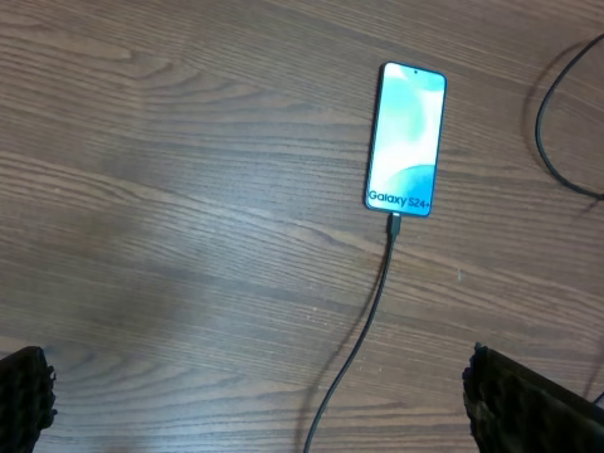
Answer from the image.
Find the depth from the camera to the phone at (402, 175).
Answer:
About 42.8 cm
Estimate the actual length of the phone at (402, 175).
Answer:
About 15.6 cm
